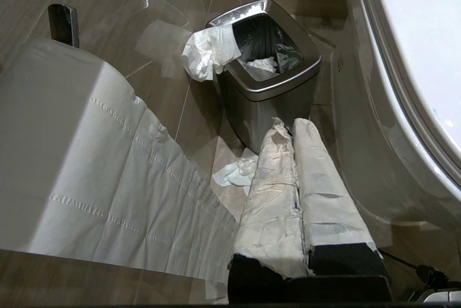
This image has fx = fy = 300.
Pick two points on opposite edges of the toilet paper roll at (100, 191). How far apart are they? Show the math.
Real size ≈ 10.3 cm
Edges: (90, 260), (120, 73)
Size in pixels = √((120 - 90)² + (260 - 73)²) = 189 px
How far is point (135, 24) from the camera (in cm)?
35.0
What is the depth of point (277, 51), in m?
0.676
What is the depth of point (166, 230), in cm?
24.2
